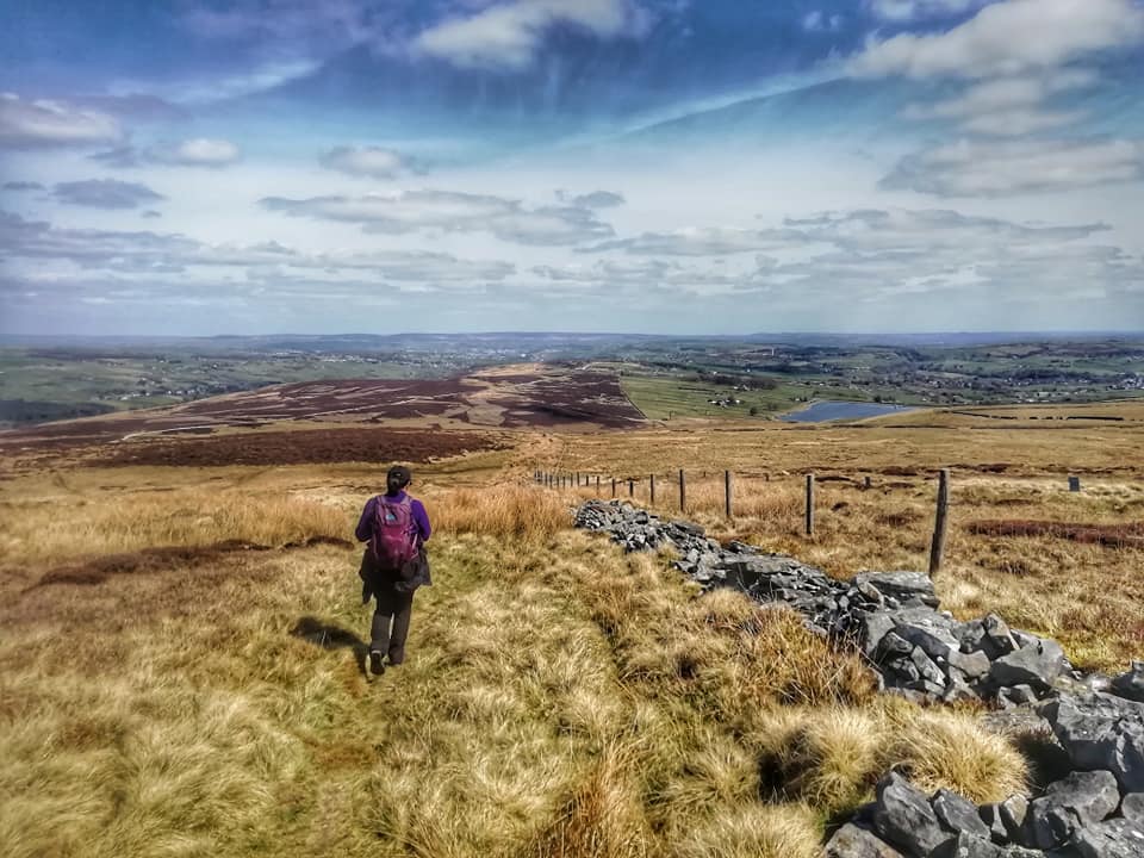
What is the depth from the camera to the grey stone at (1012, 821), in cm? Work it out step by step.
Edges: (1020, 794), (1012, 841)
Physical span parallel to the image plane ~ 30.5 cm
Apparent span = sqrt((1020 - 1012)**2 + (841 - 794)**2) = 48 px
Focal length ~ 640 px
Depth = focal length * physical span / apparent span = 640 * 30.5 / 48 = 406.7 cm
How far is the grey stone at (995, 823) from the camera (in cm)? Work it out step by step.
Edges: (987, 802), (1000, 843)
Physical span parallel to the image plane ~ 27.8 cm
Apparent span = sqrt((1000 - 987)**2 + (843 - 802)**2) = 43 px
Depth = focal length * physical span / apparent span = 640 * 27.8 / 43 = 413.8 cm
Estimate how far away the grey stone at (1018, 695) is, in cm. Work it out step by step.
Edges: (997, 697), (1036, 694)
Physical span parallel to the image plane ~ 35.9 cm
Apparent span = sqrt((1036 - 997)**2 + (697 - 694)**2) = 39 px
Depth = focal length * physical span / apparent span = 640 * 35.9 / 39 = 589.1 cm
